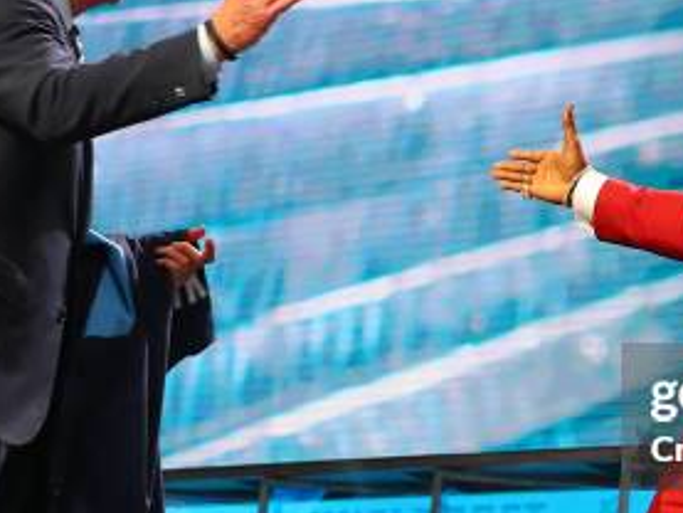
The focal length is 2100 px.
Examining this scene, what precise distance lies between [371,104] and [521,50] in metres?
0.49

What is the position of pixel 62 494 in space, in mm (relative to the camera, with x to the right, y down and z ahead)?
(-360, 309, 2761)

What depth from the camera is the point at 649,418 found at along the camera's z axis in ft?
14.5

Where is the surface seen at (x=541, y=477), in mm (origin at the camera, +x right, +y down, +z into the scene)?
(473, 524, 4973)

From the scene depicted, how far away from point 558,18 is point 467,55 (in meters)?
0.28

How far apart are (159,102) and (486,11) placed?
9.34 ft

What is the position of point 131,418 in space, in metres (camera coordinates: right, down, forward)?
(-0.28, 0.22, 2.87)

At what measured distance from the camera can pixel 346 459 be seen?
5224 mm

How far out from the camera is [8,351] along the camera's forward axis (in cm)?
264

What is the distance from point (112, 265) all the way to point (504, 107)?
2.51 m

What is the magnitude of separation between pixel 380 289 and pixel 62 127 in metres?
2.79

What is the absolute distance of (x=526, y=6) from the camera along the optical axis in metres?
5.32

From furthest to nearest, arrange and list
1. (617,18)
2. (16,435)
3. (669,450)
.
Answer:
(617,18) > (669,450) > (16,435)

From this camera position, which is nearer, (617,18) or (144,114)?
(144,114)

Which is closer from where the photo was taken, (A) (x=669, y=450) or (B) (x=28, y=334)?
(B) (x=28, y=334)

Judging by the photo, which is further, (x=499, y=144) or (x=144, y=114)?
(x=499, y=144)

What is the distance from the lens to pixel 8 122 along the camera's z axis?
271 centimetres

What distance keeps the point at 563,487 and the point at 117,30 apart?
2191 millimetres

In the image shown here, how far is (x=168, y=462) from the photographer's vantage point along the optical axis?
570cm

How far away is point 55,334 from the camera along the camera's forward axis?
2731 mm

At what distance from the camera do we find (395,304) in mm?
5343

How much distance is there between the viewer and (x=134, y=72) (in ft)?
8.70

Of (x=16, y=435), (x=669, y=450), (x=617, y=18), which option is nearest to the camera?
(x=16, y=435)
